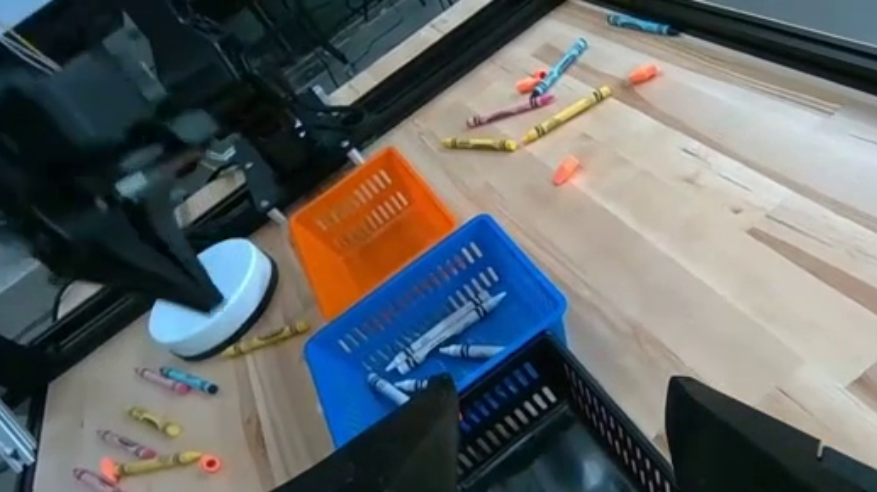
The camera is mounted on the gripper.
What's the distance to the yellow crayon near (601, 94) from the camera position? [cm] About 49.5 cm
What about the blue basket near (477, 262), within 20 cm of the jaw tips? Nope
What lateral offset do the fingertips have to make up to be aligned with the yellow crayon near (601, 94)? [cm] Right 6.2 cm
Estimate how much forward motion is left before the fingertips draw even with the black basket near (567, 477). [cm] About 15.7 cm
